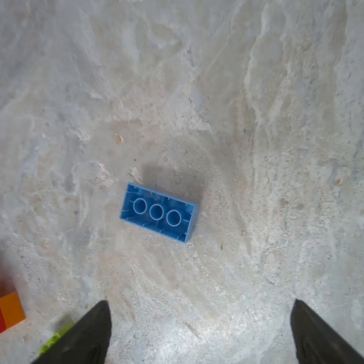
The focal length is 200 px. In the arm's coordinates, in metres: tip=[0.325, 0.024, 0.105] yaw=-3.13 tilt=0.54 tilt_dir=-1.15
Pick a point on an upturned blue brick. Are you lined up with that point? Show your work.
Upturned blue brick: pixel (159, 213)
Spot straight below the gripper: (223, 255)
Error right in the image ≈ -0.056 m
Error up in the image ≈ 0.037 m
Image right, in the arm's axes = (cos(yaw), sin(yaw)) = (cos(-3.13), sin(-3.13)) = (-1.000, -0.012)
Image up, in the arm's axes = (-sin(yaw), cos(yaw)) = (0.012, -1.000)
Move = error right × image right + error up × image up = -0.056 × (-1.000, -0.012) + 0.037 × (0.012, -1.000) = (0.056, -0.036) m
Goal = tip + move = (0.325, 0.024) + (0.056, -0.036) = (0.381, -0.012) m
Distance to move = √(0.056² + (-0.036)²) = 0.067 m
Lined up (within 0.02 m)? 0.067 ≥ 0.02, so no
